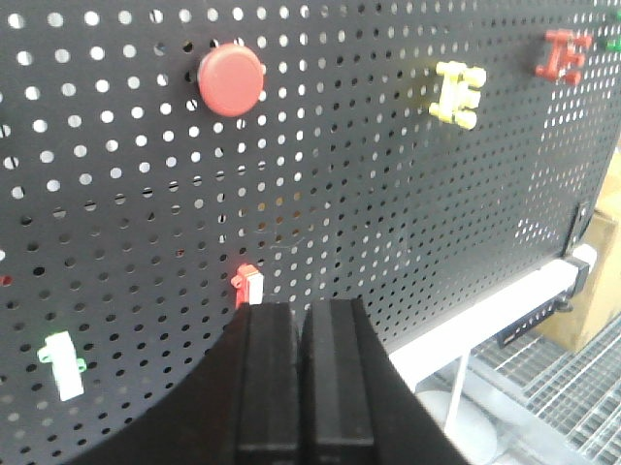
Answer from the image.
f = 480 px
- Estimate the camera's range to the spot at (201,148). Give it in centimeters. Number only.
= 28.8
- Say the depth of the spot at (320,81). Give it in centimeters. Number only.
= 32.2
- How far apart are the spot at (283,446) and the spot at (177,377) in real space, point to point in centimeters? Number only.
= 31.3
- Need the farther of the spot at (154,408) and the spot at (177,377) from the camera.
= spot at (177,377)
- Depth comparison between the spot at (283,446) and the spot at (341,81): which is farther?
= spot at (341,81)
